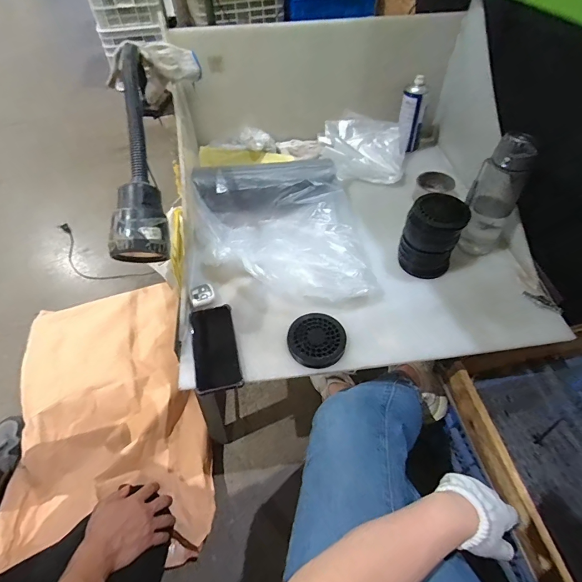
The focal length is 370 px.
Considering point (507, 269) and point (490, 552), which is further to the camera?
point (507, 269)

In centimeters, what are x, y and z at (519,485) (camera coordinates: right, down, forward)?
(34.4, 29.2, 56.2)

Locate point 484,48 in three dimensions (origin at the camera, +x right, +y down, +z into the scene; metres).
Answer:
(0.398, -0.499, 0.768)

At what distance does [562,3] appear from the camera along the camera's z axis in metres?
0.696

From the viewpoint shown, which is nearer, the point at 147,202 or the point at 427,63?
the point at 147,202

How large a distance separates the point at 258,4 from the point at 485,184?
1935 millimetres

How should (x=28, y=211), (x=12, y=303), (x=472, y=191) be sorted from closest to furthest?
1. (x=472, y=191)
2. (x=12, y=303)
3. (x=28, y=211)

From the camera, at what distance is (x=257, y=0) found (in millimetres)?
1986

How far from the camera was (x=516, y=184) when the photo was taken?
28.40 inches

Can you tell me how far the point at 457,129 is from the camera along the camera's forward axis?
3.023 feet

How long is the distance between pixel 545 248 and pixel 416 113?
444 millimetres

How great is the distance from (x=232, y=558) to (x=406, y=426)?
0.539 meters

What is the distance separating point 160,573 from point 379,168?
1005mm

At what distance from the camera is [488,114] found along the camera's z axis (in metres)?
0.786

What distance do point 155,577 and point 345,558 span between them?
590 mm

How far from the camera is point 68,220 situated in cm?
164.3

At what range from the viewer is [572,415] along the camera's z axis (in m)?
0.776

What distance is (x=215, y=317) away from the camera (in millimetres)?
1026

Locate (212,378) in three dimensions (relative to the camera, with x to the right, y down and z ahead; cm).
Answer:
(-20.7, 23.1, 98.5)

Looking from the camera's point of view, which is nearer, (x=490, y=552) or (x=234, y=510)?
(x=490, y=552)

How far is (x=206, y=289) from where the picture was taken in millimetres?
698

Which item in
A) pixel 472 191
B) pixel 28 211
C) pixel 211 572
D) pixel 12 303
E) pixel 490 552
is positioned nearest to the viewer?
pixel 490 552

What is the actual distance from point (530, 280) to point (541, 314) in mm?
83
